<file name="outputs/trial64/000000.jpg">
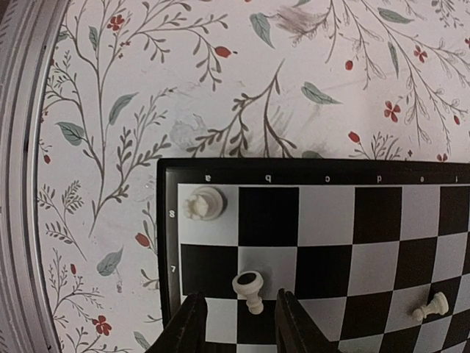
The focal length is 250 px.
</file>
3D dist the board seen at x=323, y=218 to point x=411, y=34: 16 centimetres
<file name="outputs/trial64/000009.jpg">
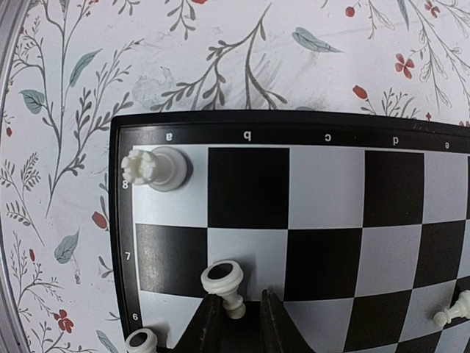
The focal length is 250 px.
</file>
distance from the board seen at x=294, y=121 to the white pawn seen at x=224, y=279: 6 centimetres
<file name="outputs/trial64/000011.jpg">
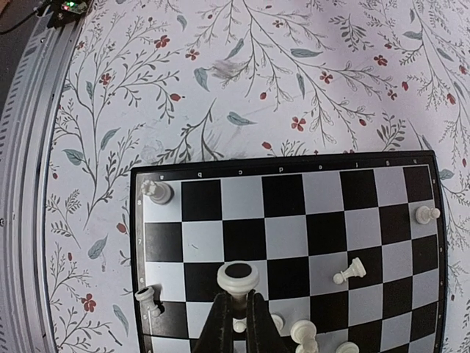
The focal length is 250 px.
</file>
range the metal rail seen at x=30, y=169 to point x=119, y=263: 16 centimetres
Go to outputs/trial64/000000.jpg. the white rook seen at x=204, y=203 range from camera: 10 centimetres
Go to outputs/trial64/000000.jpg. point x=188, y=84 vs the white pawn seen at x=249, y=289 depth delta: 3 centimetres
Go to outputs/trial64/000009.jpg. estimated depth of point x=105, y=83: 12 centimetres
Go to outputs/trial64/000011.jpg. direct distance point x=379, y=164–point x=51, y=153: 33 centimetres
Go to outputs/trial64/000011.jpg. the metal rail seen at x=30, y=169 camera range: 22 centimetres
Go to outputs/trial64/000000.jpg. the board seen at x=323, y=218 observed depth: 13 centimetres
